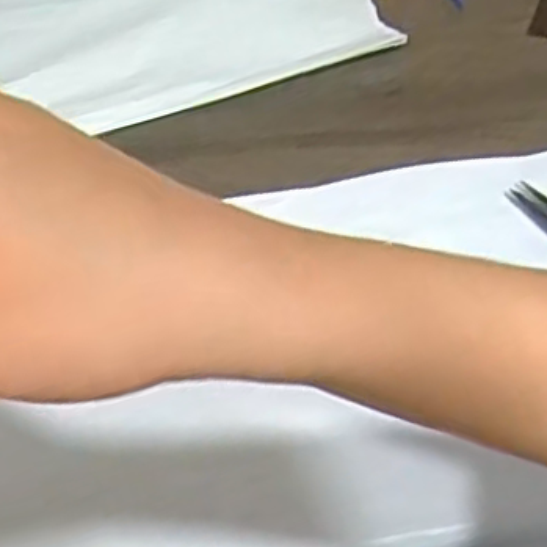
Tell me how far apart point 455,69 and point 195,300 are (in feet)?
1.773

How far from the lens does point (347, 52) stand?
70.5 cm

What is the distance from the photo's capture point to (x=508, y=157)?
661 mm

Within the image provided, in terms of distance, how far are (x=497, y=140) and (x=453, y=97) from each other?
4.7cm

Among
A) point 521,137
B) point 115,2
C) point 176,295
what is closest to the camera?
point 176,295

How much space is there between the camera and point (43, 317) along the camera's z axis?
0.188 metres

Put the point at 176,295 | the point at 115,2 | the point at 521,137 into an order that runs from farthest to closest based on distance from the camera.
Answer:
the point at 115,2
the point at 521,137
the point at 176,295

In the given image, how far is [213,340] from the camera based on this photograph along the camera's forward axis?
0.203 m

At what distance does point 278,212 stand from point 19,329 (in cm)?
56.6

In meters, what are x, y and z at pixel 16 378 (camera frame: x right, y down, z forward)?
(-0.053, 0.022, 0.191)

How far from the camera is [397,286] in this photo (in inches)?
8.59

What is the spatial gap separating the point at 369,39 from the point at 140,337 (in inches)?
22.02

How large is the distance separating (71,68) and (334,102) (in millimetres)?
198

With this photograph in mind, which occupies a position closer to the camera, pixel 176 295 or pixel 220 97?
pixel 176 295

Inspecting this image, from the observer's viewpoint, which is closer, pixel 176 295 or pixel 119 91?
pixel 176 295

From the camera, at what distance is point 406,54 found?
0.704 meters

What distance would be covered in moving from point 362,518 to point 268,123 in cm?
29.8

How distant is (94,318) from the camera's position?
191mm

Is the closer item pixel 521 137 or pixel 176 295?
pixel 176 295

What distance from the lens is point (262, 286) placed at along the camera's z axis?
20.5 cm

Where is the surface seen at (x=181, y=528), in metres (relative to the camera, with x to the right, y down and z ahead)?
(-0.050, 0.139, 0.483)

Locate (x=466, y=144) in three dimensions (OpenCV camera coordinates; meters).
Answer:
(0.141, -0.093, 0.652)

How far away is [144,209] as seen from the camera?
0.666 ft
